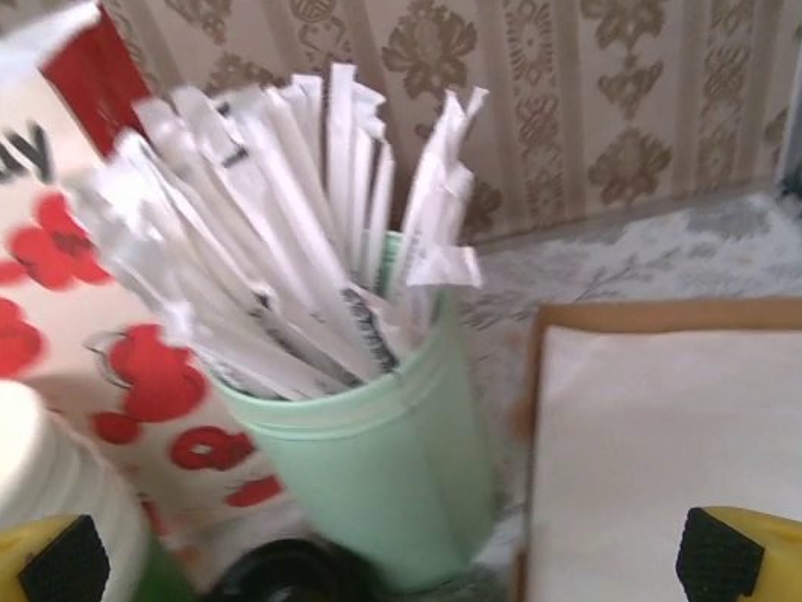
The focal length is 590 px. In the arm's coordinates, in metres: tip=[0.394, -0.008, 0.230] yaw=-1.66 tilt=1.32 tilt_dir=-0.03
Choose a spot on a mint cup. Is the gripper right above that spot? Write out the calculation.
Mint cup: pixel (382, 464)
Going straight down, the gripper lands: below the image
Error right in the image: about -0.029 m
Error up in the image: about 0.092 m
Image right, in the arm's axes = (cos(yaw), sin(yaw)) = (cos(-1.66), sin(-1.66)) = (-0.089, -0.996)
Image up, in the arm's axes = (-sin(yaw), cos(yaw)) = (0.996, -0.089)
Move = error right * image right + error up * image up = -0.029 * (-0.089, -0.996) + 0.092 * (0.996, -0.089) = (0.094, 0.021) m
Goal = tip + move = (0.394, -0.008) + (0.094, 0.021) = (0.488, 0.013) m
Distance to move = sqrt(0.094^2 + 0.021^2) = 0.096 m
Lined up (within 0.02 m)? 0.096 >= 0.02, so no
